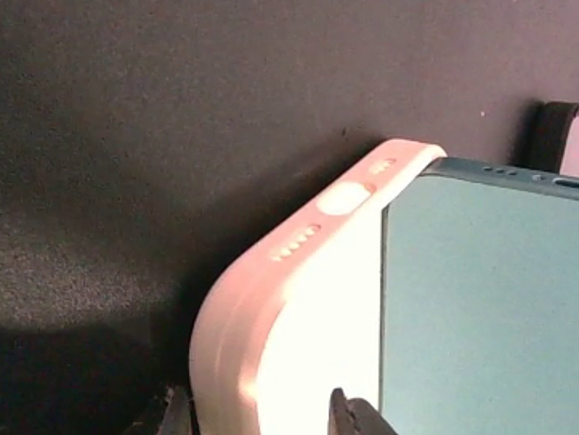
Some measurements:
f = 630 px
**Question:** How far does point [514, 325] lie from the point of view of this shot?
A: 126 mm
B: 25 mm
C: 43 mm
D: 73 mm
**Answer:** A

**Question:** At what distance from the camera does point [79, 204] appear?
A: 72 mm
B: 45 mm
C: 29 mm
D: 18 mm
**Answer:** A

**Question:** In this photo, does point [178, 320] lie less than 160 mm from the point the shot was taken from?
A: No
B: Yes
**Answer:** B

